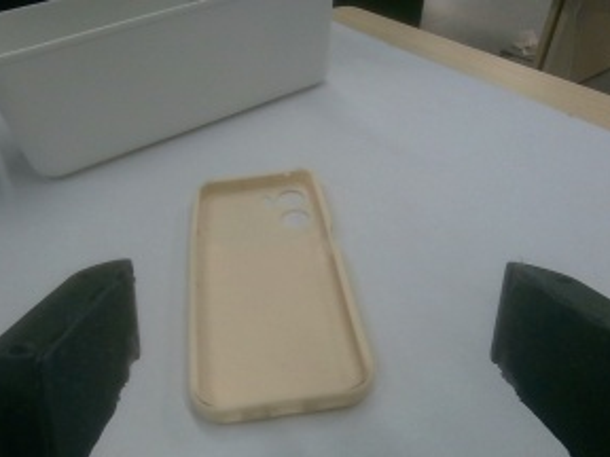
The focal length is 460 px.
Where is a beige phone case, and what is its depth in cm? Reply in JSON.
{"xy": [280, 362], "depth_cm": 21.6}
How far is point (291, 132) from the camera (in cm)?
36.5
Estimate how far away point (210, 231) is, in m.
0.29
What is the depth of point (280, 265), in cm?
26.1
